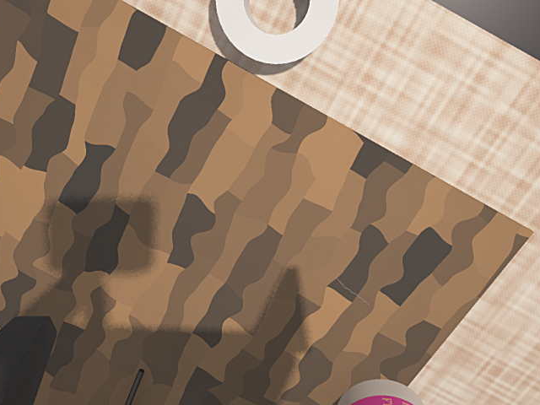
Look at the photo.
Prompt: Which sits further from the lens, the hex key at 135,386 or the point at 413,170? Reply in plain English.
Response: Probably the hex key at 135,386.

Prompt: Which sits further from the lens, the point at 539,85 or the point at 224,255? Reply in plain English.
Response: Probably the point at 224,255.

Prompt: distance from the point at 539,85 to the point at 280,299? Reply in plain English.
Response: It's about 0.185 m.

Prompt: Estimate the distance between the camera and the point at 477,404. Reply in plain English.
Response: Roughly 0.312 m from the viewpoint.

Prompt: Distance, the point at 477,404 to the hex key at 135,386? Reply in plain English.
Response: I'd say 0.227 m.

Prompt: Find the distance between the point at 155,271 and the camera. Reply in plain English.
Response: Somewhere near 0.304 m.

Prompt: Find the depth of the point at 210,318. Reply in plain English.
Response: Maybe 0.311 m.

